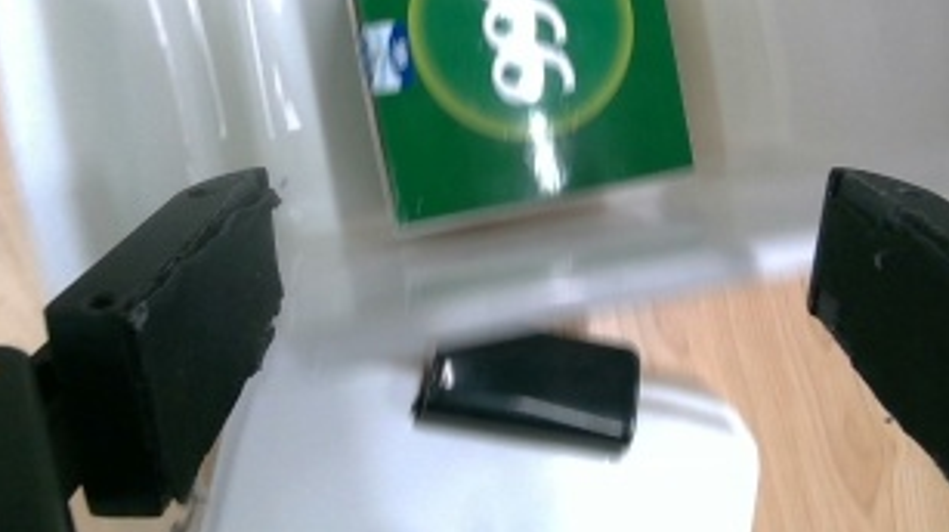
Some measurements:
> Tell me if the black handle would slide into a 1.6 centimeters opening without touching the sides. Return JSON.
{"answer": false}
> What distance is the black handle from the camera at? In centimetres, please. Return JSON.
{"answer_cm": 20.7}
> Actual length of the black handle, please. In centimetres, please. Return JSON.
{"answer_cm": 6.9}
